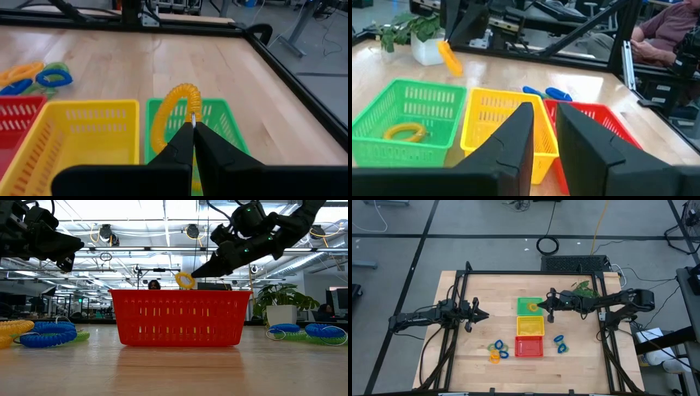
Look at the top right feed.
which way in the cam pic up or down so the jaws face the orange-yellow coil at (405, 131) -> Down.
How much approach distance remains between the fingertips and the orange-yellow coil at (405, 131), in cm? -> About 21.2 centimeters.
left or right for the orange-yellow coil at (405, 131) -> Left.
